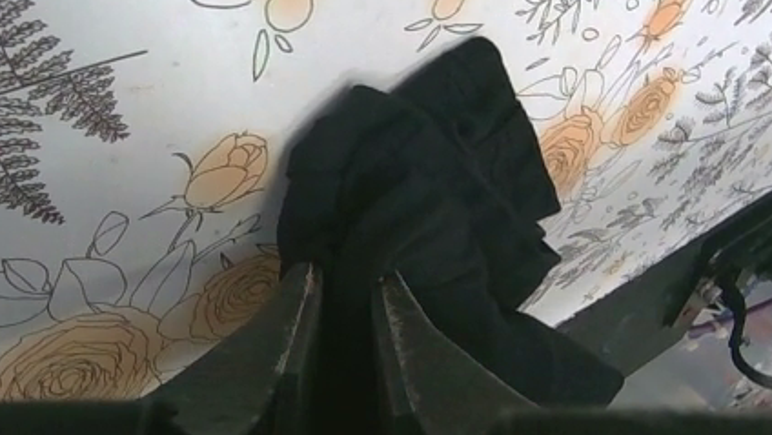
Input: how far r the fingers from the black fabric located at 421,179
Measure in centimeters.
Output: The gap is 2.6 cm.
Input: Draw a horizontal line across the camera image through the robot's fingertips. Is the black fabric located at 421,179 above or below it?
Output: In the camera image, the black fabric located at 421,179 is above the robot's fingertips.
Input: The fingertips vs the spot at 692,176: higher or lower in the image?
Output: In the image, the fingertips appear lower than the spot at 692,176.
